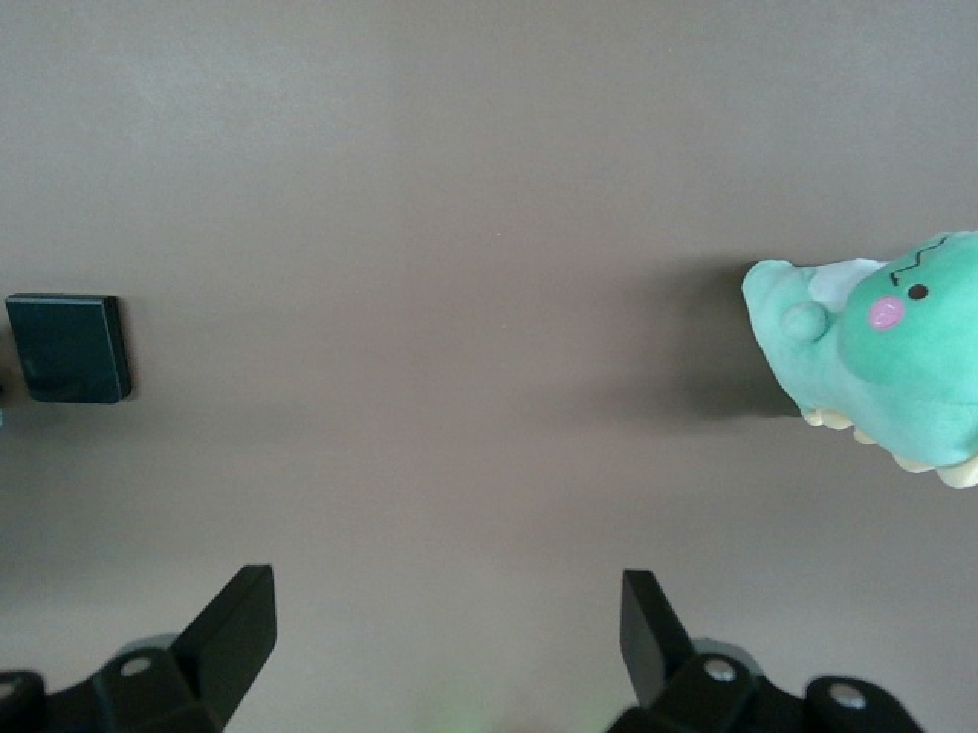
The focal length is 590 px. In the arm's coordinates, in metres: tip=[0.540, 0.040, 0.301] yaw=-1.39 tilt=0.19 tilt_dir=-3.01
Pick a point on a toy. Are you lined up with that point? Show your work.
Toy: at (867, 342)
Spot straight below the gripper: (477, 325)
Offset right in the picture ≈ 0.211 m
Offset up in the picture ≈ 0.021 m, ignoring height (the point only appears below the landing spot because of the viewpoint)
Picture right, in the arm's axes = (cos(yaw), sin(yaw)) = (cos(-1.39), sin(-1.39)) = (0.180, -0.984)
Picture up, in the arm's axes = (-sin(yaw), cos(yaw)) = (0.984, 0.180)
Move = offset right × picture right + offset up × picture up = 0.211 × (0.180, -0.984) + 0.021 × (0.984, 0.180) = (0.059, -0.204) m
Goal = tip + move = (0.540, 0.040) + (0.059, -0.204) = (0.599, -0.164) m
Length of the move = √(0.059² + (-0.204)²) = 0.212 m
Lined up (within 0.02 m)? 0.212 ≥ 0.02, so no
